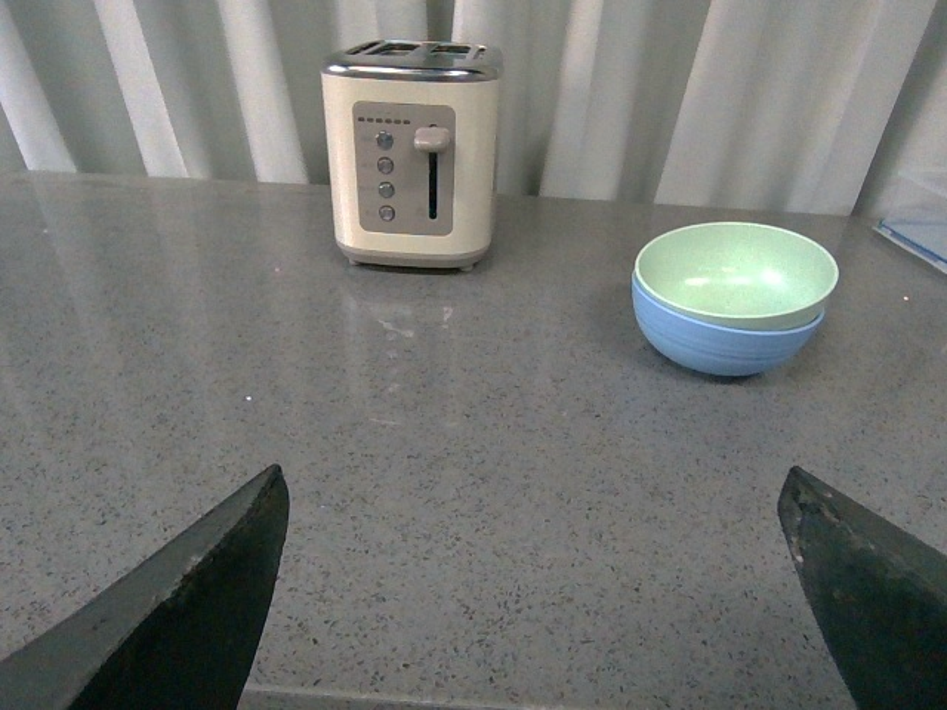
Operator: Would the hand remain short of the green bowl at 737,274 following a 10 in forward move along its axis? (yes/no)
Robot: yes
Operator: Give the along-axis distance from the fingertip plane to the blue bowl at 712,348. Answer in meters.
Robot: 0.263 m
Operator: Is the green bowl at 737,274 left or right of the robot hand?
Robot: right
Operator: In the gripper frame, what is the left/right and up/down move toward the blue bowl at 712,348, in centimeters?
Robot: right 14.9 cm, down 11.6 cm
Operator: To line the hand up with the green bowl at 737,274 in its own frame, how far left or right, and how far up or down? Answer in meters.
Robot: right 0.205 m, down 0.105 m
